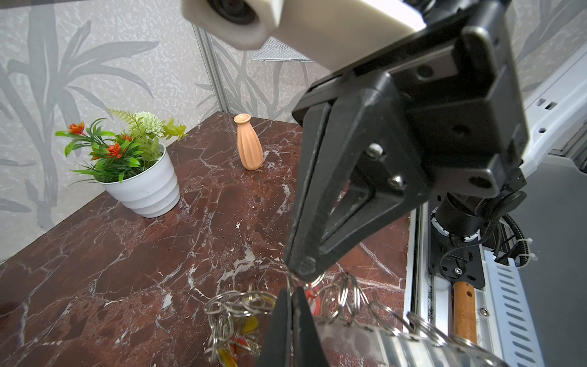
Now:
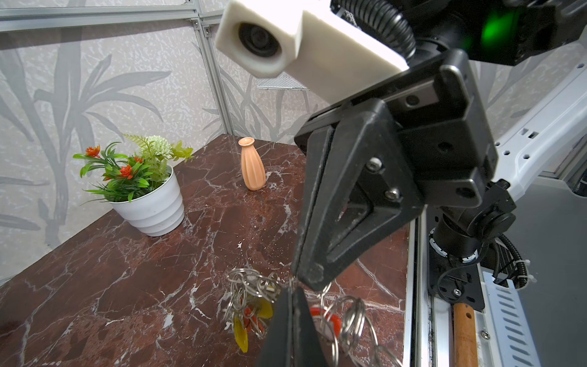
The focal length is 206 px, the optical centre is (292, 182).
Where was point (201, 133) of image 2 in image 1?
[194, 111]
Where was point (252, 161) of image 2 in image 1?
[249, 139]
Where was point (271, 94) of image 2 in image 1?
[268, 68]
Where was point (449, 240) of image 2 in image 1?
[452, 219]
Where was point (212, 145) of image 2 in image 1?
[207, 123]
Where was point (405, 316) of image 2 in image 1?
[404, 294]
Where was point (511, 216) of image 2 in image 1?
[522, 194]
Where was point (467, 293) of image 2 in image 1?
[468, 272]
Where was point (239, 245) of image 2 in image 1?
[237, 226]
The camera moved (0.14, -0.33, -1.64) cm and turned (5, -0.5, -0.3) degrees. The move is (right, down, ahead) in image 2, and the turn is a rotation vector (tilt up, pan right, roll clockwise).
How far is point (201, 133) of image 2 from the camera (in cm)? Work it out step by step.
Match in image 1: (194, 111)
Lens distortion: small
Corrected for the turn = (194, 111) rotated by (-5, 0.5, 0.3) degrees = (199, 130)
Parallax in y = 130 − 133 = -3 px, too small to triangulate
Depth ≈ 79.1 cm
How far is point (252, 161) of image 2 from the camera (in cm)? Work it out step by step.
Match in image 1: (249, 139)
Lens distortion: small
Corrected for the turn = (249, 139) rotated by (-5, 0.5, 0.3) degrees = (252, 157)
Parallax in y = 157 − 161 = -4 px, too small to triangulate
Depth ≈ 50.7 cm
